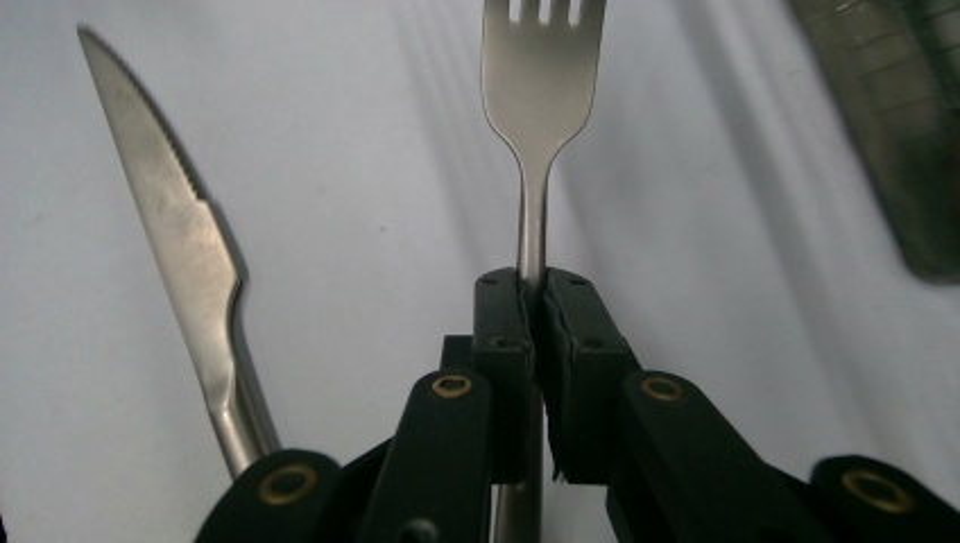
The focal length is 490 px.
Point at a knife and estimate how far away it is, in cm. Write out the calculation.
Pixel: (191, 254)
Edge pixels: (155, 253), (219, 231)
Apparent span = √((219 − 155)² + (253 − 231)²) = 68 px
Actual span ≈ 2.0 cm
Distance from the camera = focal length × actual span ÷ apparent span = 490 × 2.0 ÷ 68 = 14.4 cm
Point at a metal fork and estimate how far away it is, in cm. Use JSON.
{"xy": [542, 53], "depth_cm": 8.4}
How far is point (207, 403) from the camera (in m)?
0.136
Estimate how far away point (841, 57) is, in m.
0.128
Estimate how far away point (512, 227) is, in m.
0.139
